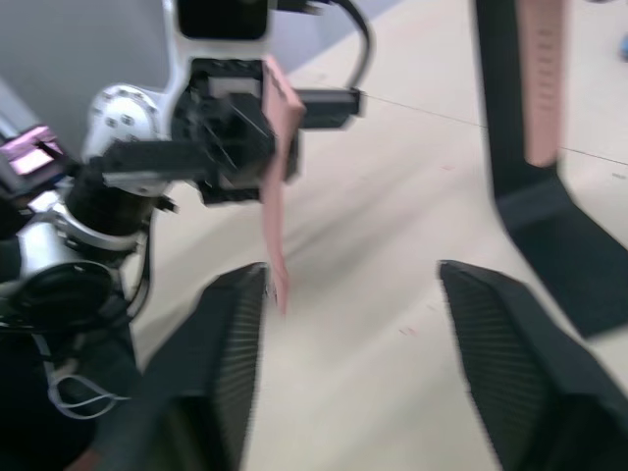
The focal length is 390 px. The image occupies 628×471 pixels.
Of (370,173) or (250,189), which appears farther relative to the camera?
(370,173)

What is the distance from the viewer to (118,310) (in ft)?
1.024

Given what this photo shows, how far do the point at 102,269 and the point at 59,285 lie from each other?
0.095 feet

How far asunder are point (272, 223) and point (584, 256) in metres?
0.198

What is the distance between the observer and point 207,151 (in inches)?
6.22

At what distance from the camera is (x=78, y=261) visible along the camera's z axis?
0.271 meters

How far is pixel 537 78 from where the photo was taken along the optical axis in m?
0.183

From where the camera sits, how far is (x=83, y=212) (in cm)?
26.5

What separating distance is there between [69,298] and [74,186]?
0.080m

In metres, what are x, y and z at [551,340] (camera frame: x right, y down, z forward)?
(0.040, 0.018, 0.065)

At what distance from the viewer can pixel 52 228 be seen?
0.903ft

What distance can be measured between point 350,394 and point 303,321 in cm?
6.9

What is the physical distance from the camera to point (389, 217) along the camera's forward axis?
1.086 feet

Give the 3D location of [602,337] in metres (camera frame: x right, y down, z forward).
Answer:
(0.150, 0.053, 0.200)

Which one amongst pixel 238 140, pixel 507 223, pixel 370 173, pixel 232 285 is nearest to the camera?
pixel 232 285

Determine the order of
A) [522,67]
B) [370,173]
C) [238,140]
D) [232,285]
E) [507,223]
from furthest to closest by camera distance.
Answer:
[370,173]
[507,223]
[522,67]
[238,140]
[232,285]

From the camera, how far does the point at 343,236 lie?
33.4cm

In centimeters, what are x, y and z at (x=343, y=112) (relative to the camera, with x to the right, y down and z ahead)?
(1.4, -6.0, 18.8)

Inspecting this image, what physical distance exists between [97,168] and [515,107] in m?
0.224

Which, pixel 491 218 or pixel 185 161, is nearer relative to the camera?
pixel 185 161

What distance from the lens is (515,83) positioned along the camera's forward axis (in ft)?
0.717

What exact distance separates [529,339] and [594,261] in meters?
0.212

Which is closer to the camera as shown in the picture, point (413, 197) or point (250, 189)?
point (250, 189)
